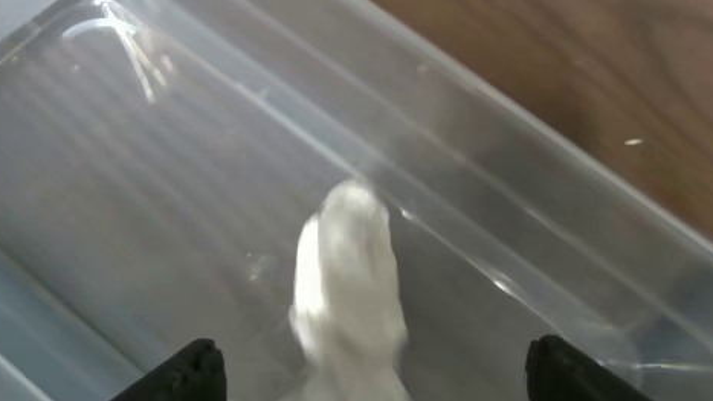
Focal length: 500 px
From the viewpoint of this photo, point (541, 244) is 22.2 centimeters away.
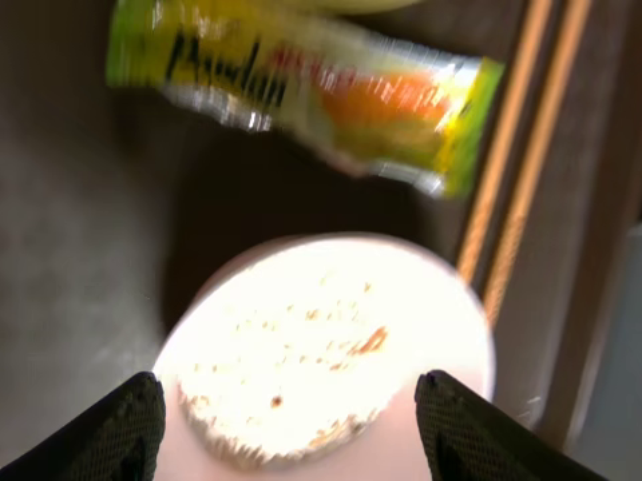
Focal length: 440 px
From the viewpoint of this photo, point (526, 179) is 20.2 centimeters away.
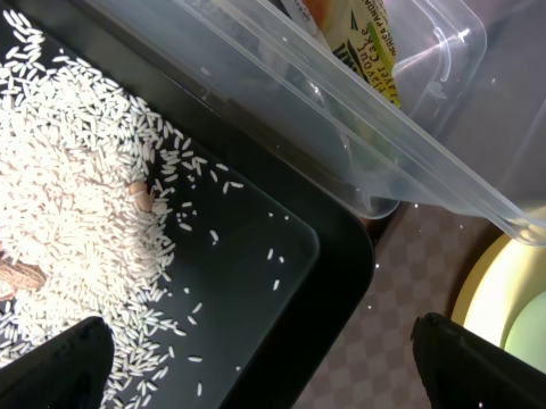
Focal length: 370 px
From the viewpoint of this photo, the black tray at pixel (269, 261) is 20.2 centimeters away.
